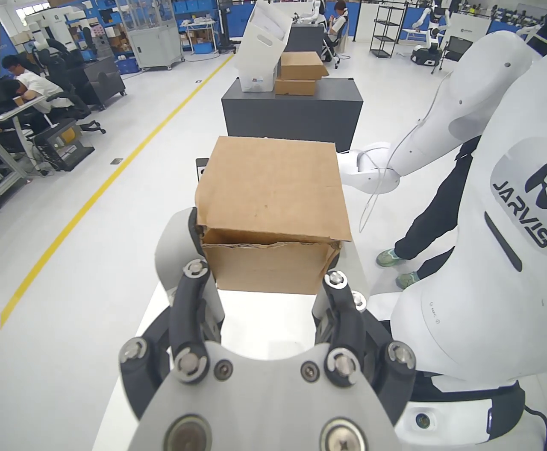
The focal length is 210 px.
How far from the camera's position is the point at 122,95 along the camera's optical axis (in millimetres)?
3864

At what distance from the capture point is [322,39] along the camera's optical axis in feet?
10.009

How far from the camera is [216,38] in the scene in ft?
18.566

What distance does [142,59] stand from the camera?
4720 mm

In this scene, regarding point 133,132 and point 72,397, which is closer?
point 72,397

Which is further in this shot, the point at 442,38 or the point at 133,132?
the point at 442,38

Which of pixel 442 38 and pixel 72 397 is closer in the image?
pixel 72 397

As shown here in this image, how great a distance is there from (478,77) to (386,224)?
5.120 ft

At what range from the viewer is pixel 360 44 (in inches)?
228.28

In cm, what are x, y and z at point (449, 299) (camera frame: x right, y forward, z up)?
(29.5, 31.3, -11.5)

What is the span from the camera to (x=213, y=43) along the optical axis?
5.668m

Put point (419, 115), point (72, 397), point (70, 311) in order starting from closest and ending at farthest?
point (72, 397)
point (70, 311)
point (419, 115)

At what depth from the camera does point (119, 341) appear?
118.1cm

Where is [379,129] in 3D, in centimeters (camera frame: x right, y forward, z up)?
(146.4, 258.9, 128.3)

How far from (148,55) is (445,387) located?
23.122ft

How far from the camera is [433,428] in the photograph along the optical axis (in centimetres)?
61.2

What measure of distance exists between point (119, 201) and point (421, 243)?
8.036 ft

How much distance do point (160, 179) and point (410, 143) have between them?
7.294 ft

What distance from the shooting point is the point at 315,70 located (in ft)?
3.252

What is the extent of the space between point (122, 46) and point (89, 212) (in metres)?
7.414

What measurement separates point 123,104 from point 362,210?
4.404m

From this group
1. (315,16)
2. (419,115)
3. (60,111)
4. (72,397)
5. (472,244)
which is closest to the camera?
(472,244)

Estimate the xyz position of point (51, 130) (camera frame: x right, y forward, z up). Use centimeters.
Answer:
(-241.1, 208.0, 108.9)
